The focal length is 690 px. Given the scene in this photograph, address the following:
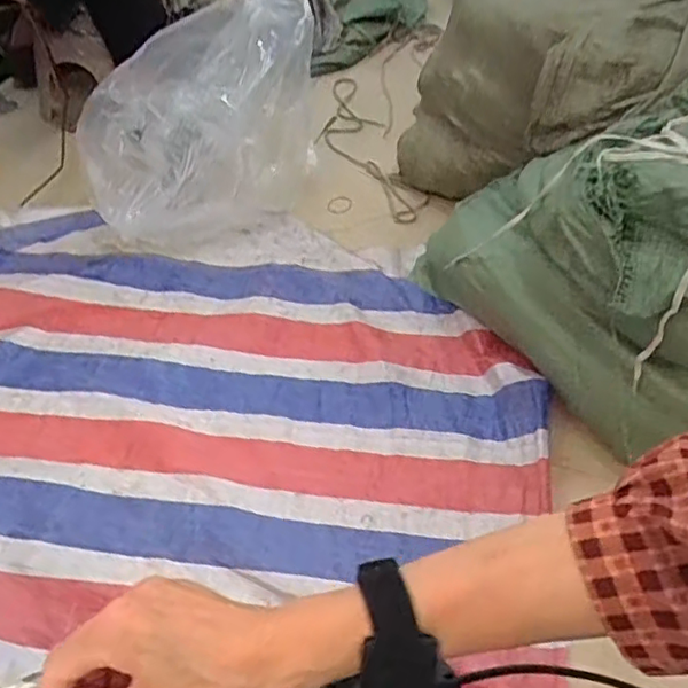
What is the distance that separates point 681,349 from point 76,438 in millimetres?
775

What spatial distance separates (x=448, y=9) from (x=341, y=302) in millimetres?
941

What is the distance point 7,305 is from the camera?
109.2 centimetres

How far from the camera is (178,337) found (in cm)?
106.5

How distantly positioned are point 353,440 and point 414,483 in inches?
4.11

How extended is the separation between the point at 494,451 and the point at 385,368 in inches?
7.79

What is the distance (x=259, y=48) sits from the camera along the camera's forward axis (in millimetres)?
1126

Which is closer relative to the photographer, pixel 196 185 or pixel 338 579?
pixel 338 579

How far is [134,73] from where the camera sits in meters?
1.217

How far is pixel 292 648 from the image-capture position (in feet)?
1.040

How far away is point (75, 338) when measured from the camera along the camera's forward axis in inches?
42.16

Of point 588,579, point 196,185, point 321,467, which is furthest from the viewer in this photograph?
point 196,185

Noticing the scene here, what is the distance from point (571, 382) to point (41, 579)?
2.323 ft

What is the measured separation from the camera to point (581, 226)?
30.21 inches

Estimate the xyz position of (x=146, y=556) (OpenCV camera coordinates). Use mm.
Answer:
(-240, 258, 844)

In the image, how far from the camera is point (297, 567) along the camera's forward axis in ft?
2.697

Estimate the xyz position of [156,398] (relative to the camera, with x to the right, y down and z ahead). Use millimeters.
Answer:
(-270, 78, 996)

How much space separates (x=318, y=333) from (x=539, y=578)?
2.634ft

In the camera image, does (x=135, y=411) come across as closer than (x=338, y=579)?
No

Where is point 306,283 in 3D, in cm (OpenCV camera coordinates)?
(-6.2, -10.1, 115.0)

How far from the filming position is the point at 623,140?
0.799 metres

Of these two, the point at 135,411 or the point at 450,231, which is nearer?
the point at 135,411

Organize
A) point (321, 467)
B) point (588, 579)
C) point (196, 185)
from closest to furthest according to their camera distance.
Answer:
point (588, 579)
point (321, 467)
point (196, 185)
